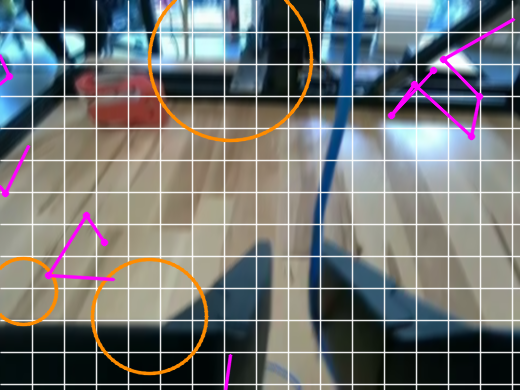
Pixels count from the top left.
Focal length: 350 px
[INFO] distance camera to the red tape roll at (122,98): 48.8 cm
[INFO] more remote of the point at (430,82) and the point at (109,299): The point at (430,82)
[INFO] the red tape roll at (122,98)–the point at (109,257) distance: 25.3 cm
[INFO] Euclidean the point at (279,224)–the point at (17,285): 25.4 cm
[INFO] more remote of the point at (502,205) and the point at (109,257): The point at (502,205)
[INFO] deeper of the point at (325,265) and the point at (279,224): The point at (279,224)
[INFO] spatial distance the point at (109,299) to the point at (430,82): 59.3 cm
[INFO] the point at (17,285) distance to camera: 31.0 cm
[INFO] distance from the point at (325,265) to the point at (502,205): 40.3 cm
